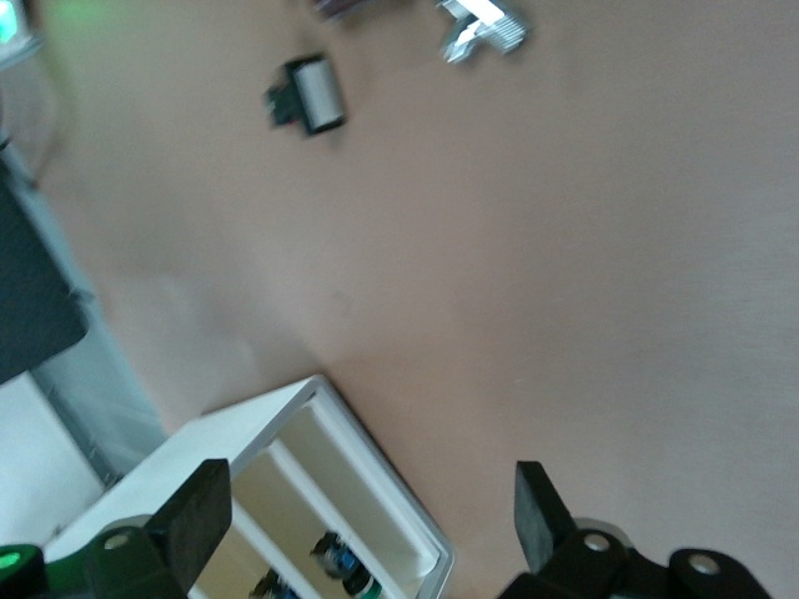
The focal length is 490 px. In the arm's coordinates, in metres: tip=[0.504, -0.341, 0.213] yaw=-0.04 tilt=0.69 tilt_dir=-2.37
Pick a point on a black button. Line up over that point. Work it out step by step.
Black button: at (307, 97)
Going straight down, the gripper lands at: (546, 243)
Offset right in the image: about -0.167 m
Offset up in the image: about 0.084 m
Image right, in the arm's axes = (cos(yaw), sin(yaw)) = (cos(-0.04), sin(-0.04)) = (0.999, -0.040)
Image up, in the arm's axes = (-sin(yaw), cos(yaw)) = (0.040, 0.999)
Move = offset right * image right + offset up * image up = -0.167 * (0.999, -0.040) + 0.084 * (0.040, 0.999) = (-0.163, 0.091) m
Goal = tip + move = (0.504, -0.341) + (-0.163, 0.091) = (0.341, -0.250) m
Length of the move = sqrt((-0.163)^2 + 0.091^2) = 0.187 m
Lined up already (within 0.02 m)? 0.187 >= 0.02, so no
